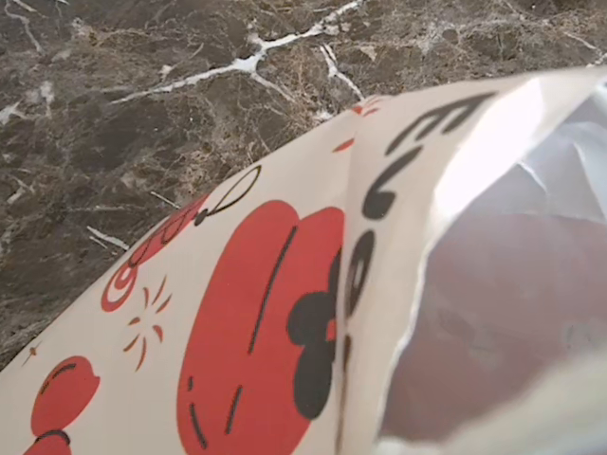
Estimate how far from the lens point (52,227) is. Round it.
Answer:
37 cm
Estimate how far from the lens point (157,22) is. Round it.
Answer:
46 cm
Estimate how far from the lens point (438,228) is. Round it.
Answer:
9 cm
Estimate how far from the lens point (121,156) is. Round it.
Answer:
40 cm
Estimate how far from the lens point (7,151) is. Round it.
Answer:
38 cm
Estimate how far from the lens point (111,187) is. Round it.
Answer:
39 cm
